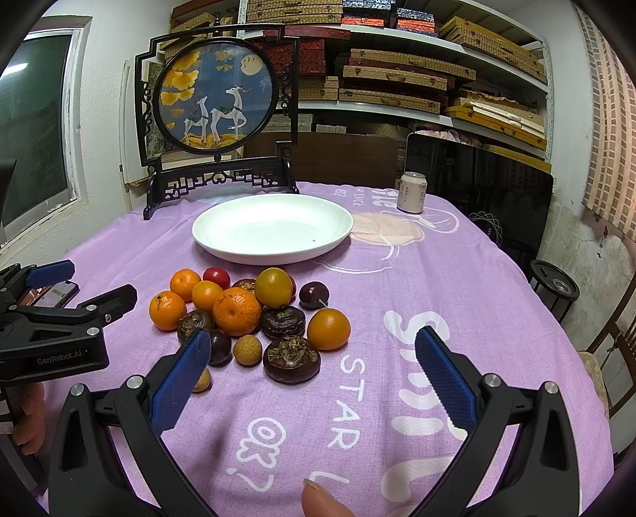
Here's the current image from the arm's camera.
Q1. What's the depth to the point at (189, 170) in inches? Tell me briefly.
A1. Somewhere near 20.7 inches.

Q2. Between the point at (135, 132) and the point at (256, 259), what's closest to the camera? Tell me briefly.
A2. That's the point at (256, 259).

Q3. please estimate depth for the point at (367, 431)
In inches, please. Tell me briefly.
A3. About 5.5 inches.

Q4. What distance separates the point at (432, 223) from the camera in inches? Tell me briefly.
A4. Around 18.8 inches.

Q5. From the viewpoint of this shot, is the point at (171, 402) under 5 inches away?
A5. yes

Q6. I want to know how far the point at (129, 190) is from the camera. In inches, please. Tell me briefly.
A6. About 45.3 inches from the camera.

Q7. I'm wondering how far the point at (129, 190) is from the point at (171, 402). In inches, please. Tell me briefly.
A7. The distance is about 63.6 inches.

